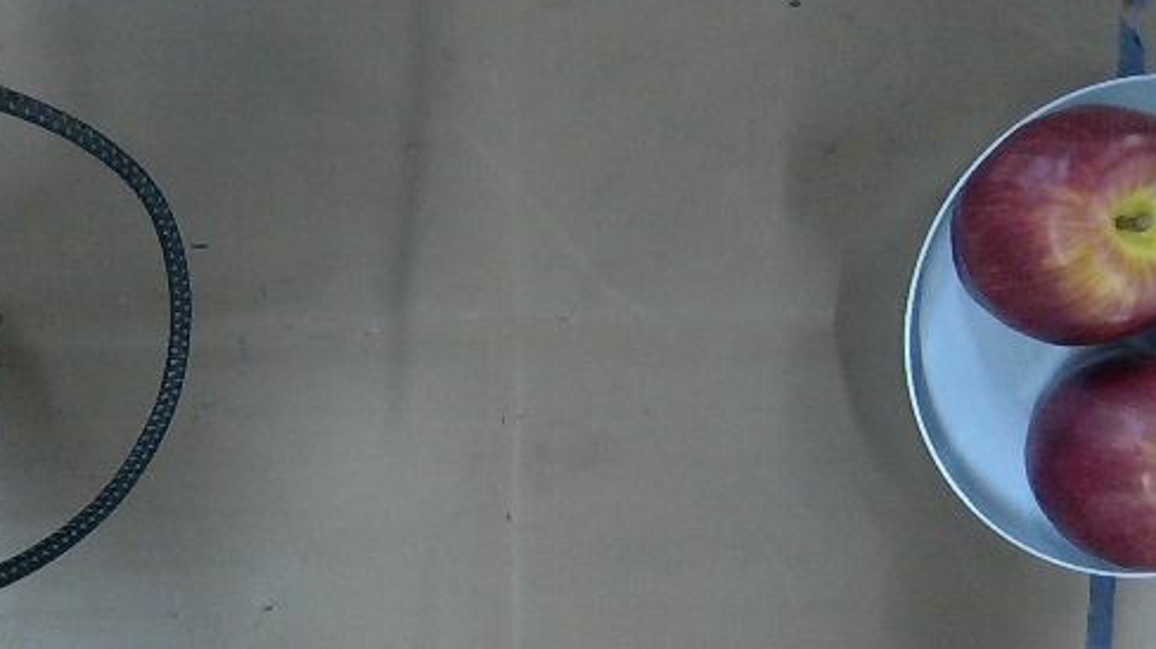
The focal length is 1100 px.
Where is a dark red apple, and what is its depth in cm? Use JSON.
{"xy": [1074, 223], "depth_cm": 35.0}
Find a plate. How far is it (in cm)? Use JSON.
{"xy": [979, 377], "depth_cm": 41.4}
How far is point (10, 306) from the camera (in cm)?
41.8
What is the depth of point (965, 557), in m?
0.43
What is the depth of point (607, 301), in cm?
42.0
